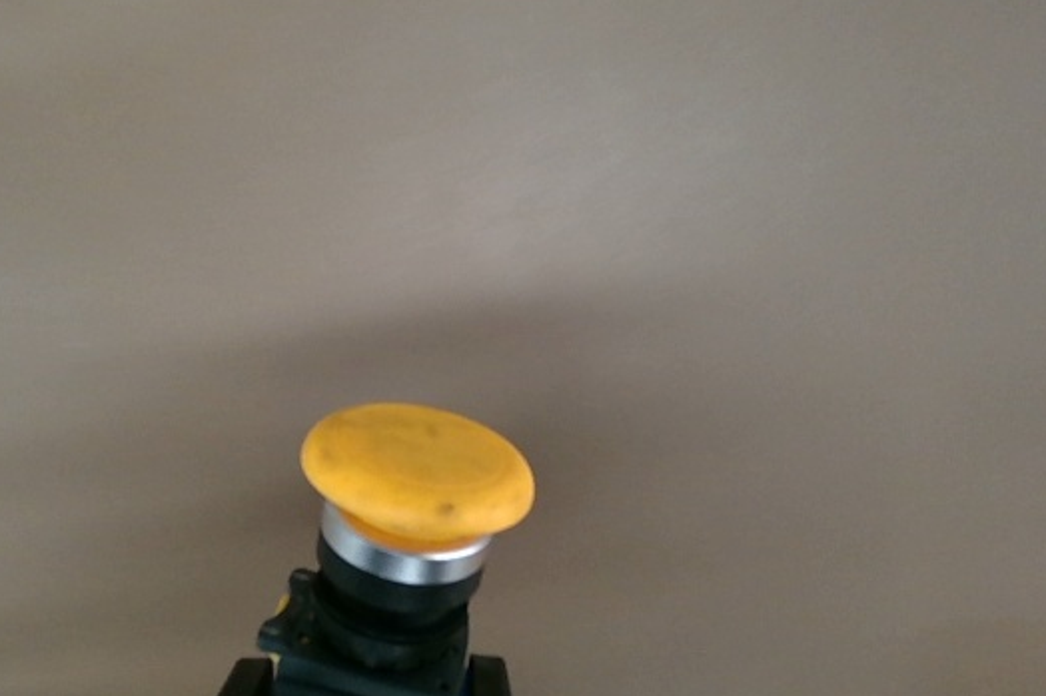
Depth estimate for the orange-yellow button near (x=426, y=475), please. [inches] ~5 inches
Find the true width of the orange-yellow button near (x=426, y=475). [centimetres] ~4 centimetres
